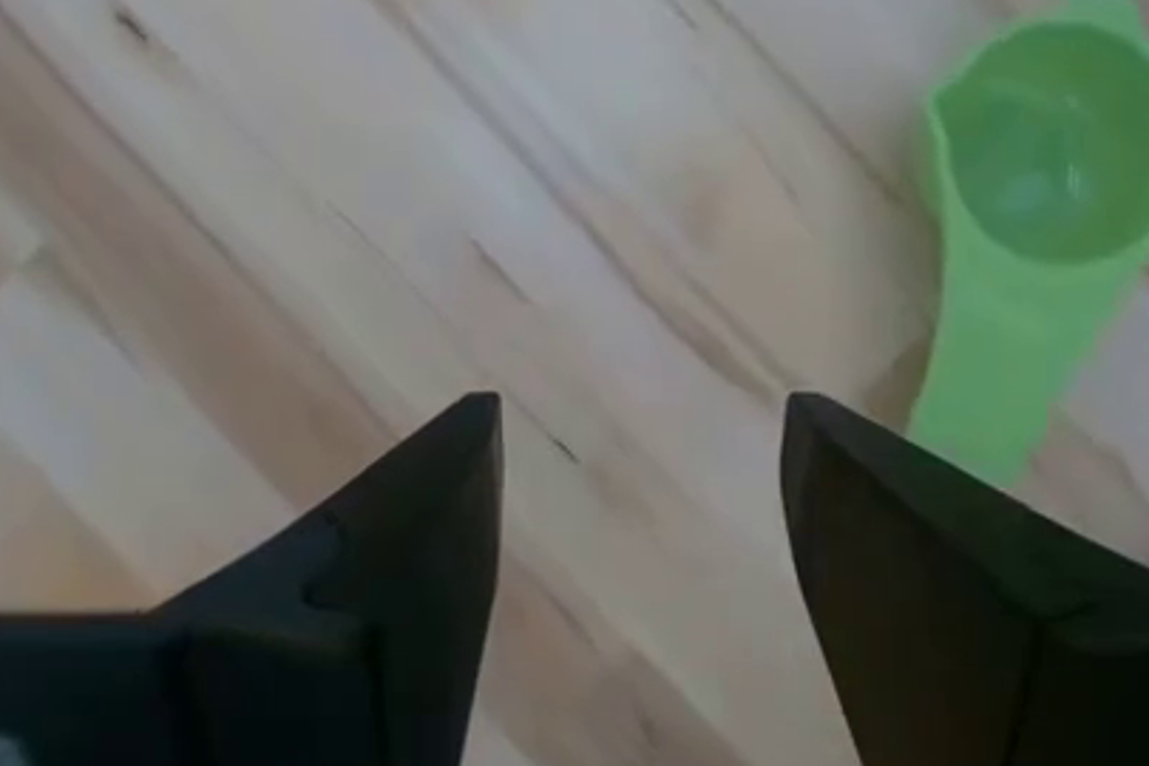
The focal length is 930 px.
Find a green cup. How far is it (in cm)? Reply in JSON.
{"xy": [1062, 129], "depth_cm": 25.3}
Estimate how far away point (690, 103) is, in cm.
25.8
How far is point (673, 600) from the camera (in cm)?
25.4
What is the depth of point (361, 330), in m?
0.26
